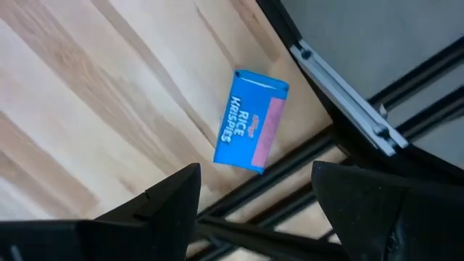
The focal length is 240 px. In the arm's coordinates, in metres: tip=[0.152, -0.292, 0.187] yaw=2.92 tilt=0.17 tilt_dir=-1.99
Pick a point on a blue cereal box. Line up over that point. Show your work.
Blue cereal box: pixel (258, 91)
Spot straight below the gripper: (244, 141)
Offset right in the picture ≈ 0.009 m
Offset up in the picture ≈ 0.037 m
Picture right, in the arm's axes = (cos(yaw), sin(yaw)) = (cos(2.92), sin(2.92)) = (-0.976, 0.220)
Picture up, in the arm's axes = (-sin(yaw), cos(yaw)) = (-0.220, -0.976)
Move = offset right × picture right + offset up × picture up = 0.009 × (-0.976, 0.220) + 0.037 × (-0.220, -0.976) = (-0.017, -0.034) m
Goal = tip + move = (0.152, -0.292) + (-0.017, -0.034) = (0.135, -0.326) m
Length of the move = √((-0.017)² + (-0.034)²) = 0.038 m
Lined up to begin with (within 0.02 m)? 0.038 ≥ 0.02, so no
